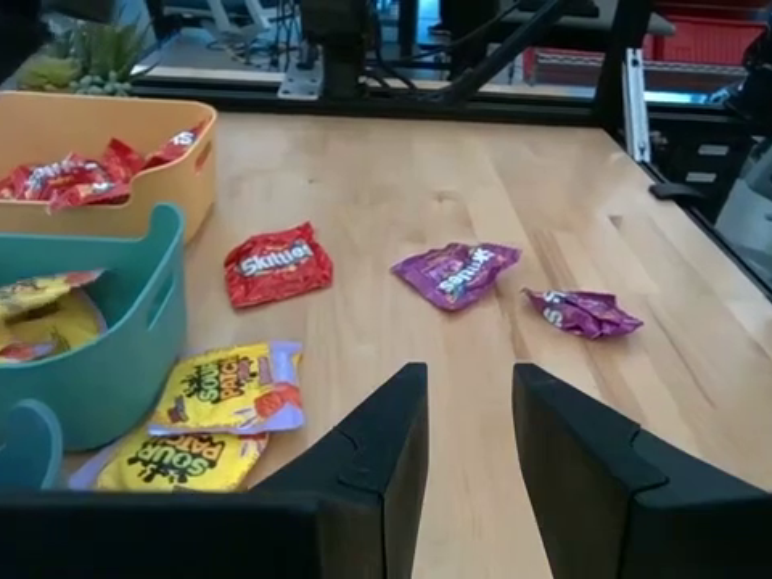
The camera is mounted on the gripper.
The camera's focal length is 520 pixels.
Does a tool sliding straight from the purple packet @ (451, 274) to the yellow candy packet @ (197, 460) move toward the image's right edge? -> no
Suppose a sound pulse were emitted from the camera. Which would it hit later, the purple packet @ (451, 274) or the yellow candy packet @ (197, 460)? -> the purple packet
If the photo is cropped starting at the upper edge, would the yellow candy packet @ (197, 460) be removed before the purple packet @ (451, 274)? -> no
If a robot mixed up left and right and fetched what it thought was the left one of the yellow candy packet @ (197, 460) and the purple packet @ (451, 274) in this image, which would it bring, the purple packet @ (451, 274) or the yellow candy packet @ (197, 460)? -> the purple packet
